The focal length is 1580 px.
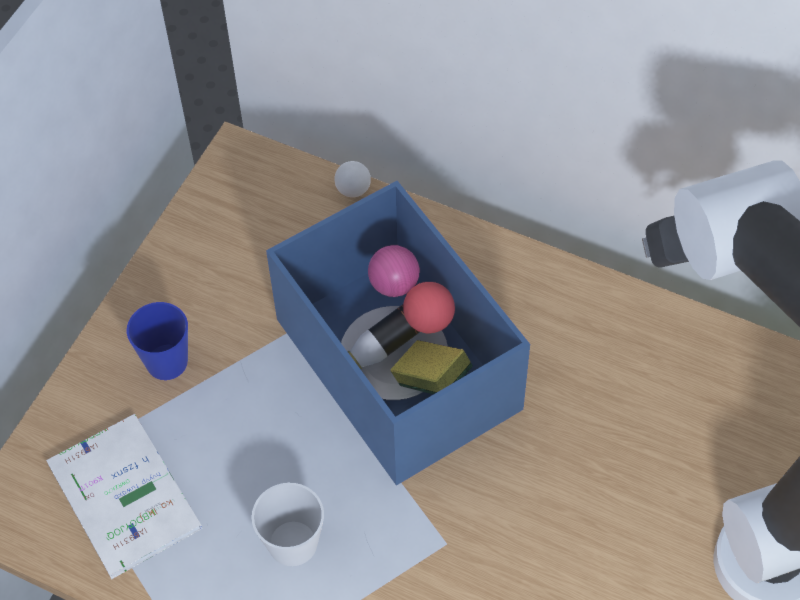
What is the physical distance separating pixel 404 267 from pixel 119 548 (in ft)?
1.650

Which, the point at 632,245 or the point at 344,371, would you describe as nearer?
the point at 344,371

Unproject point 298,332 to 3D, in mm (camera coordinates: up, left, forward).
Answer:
(-43, 134, 2090)

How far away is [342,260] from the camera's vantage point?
2.136 metres

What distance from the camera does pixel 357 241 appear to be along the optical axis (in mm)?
2122

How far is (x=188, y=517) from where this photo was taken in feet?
6.552

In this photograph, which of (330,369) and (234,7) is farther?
(234,7)

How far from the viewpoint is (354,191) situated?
7.357ft

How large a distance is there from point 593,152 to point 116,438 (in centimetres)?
73.4

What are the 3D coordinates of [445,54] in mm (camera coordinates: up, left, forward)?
(324, -60, 2088)

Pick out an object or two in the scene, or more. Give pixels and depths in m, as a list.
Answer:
- ball (352, 179): 2.234 m
- book (124, 496): 2.014 m

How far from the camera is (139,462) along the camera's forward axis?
2.039 metres

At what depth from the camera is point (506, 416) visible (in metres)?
2.071

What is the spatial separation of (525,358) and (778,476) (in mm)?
369

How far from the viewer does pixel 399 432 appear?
191.4 cm

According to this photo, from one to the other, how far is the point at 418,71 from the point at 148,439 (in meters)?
0.610

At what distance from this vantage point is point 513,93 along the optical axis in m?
2.089

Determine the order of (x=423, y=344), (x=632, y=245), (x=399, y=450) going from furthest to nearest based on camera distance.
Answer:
(x=632, y=245) > (x=423, y=344) > (x=399, y=450)
